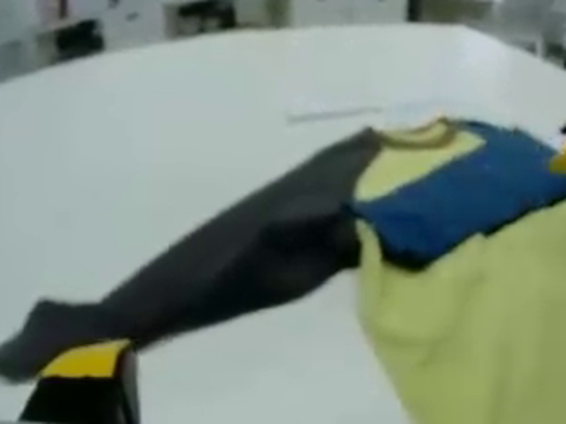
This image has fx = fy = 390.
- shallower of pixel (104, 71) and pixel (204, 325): pixel (204, 325)
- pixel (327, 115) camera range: 516 millimeters
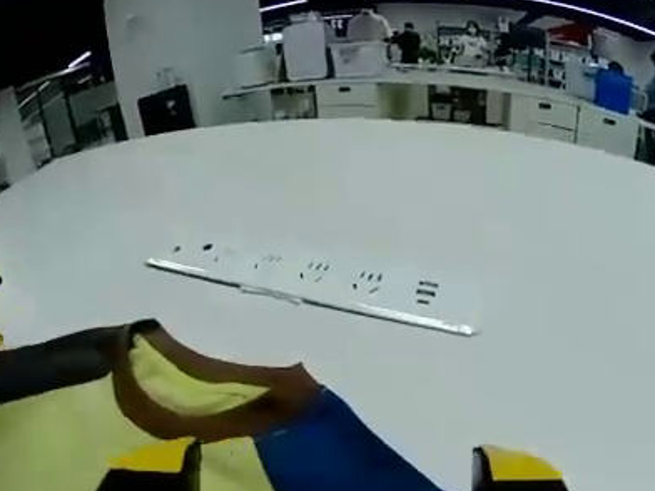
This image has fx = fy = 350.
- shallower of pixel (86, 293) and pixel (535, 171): pixel (86, 293)
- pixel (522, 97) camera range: 1576 millimeters
